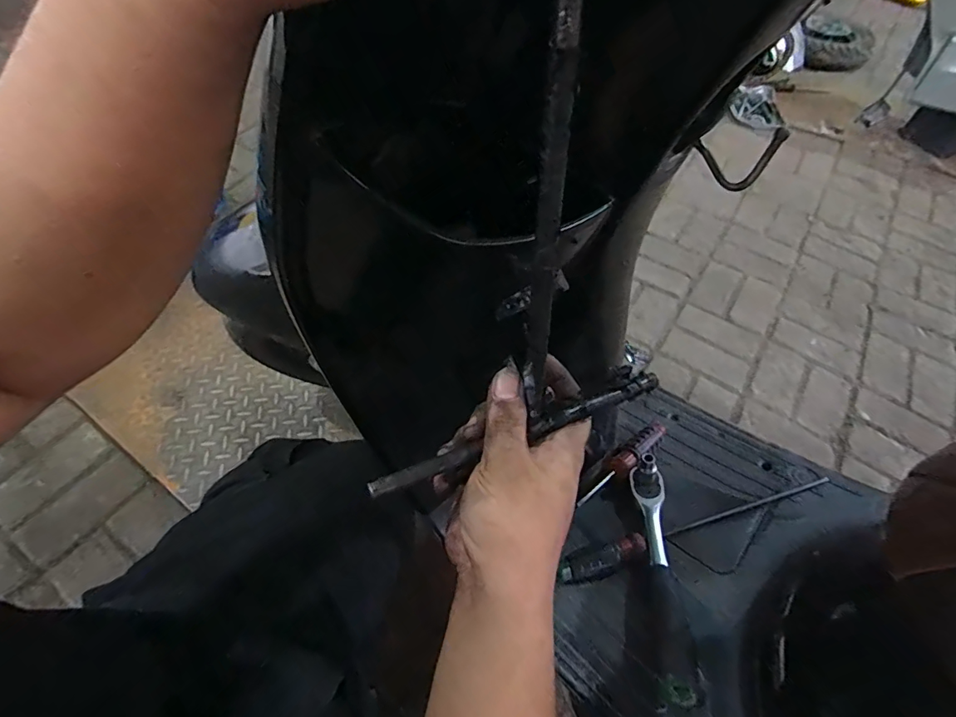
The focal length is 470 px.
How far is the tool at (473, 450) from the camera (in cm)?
28.6
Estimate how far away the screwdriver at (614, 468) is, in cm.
61.7
